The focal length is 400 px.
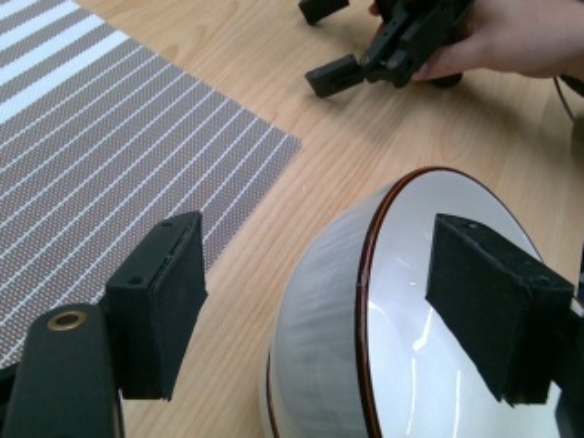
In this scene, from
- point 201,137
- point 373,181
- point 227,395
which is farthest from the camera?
point 373,181

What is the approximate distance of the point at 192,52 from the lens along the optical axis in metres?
0.30

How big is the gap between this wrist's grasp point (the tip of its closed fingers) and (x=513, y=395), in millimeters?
58

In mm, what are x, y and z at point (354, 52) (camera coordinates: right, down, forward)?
(57, -151, 359)

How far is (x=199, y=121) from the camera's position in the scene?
10.70 inches

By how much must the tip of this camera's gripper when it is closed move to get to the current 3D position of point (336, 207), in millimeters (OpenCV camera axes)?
(23, -16, 155)

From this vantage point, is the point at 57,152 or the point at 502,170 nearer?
the point at 57,152

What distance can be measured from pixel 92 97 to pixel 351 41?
0.23 metres

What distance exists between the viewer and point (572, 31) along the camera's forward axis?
11.37 inches

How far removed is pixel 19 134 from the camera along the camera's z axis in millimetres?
230

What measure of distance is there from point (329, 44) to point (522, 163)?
19.8 cm

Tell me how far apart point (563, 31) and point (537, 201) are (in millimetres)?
127

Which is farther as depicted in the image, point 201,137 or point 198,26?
point 198,26

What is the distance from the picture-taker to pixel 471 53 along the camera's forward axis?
30.0 cm

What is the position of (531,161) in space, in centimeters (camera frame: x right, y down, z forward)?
(21.1, -5.1, 35.2)

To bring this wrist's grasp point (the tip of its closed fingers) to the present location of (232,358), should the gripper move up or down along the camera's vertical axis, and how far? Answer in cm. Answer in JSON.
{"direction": "down", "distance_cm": 6.5}

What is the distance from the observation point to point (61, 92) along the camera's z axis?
0.25 metres

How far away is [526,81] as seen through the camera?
0.41 m

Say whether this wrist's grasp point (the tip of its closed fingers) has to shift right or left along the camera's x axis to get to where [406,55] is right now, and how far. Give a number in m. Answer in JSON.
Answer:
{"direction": "right", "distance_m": 0.069}

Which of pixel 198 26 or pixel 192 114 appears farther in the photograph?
pixel 198 26

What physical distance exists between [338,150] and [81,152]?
0.565ft

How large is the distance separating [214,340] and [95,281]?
6.9 centimetres

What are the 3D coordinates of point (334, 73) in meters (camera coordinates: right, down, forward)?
(0.031, -0.106, 0.291)

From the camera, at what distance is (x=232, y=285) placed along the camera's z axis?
0.22 m

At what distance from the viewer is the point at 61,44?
0.27 m

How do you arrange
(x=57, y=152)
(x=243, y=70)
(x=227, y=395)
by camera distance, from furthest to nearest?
(x=243, y=70), (x=57, y=152), (x=227, y=395)

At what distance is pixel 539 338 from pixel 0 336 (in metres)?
0.21
